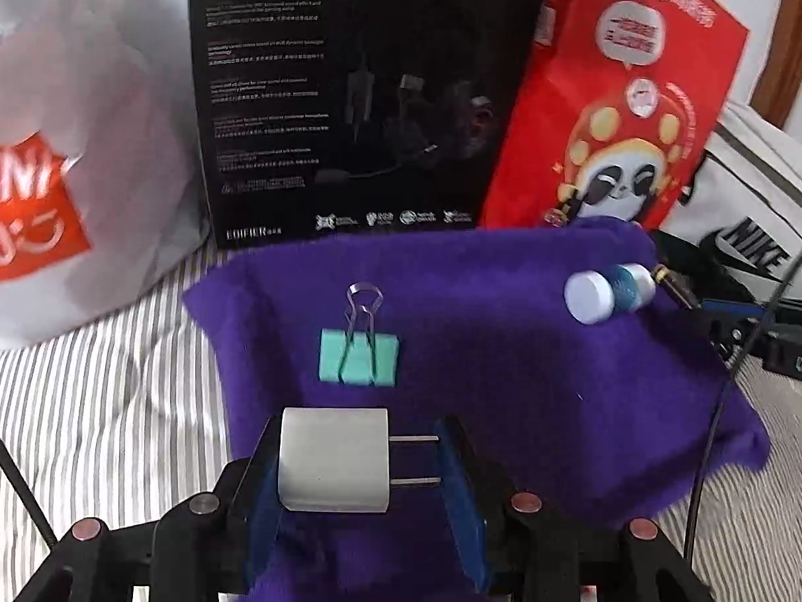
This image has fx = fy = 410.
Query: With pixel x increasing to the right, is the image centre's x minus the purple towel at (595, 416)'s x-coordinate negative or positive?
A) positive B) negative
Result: B)
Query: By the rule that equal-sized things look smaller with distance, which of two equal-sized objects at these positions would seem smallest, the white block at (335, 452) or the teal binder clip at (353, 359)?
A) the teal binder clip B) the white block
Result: A)
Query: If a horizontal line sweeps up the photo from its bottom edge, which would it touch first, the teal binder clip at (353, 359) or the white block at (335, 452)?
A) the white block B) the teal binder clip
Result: A)
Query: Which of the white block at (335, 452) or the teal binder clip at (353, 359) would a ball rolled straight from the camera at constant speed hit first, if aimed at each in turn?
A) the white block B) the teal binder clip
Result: A)
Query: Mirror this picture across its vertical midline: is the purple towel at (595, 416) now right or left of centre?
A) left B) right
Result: A)
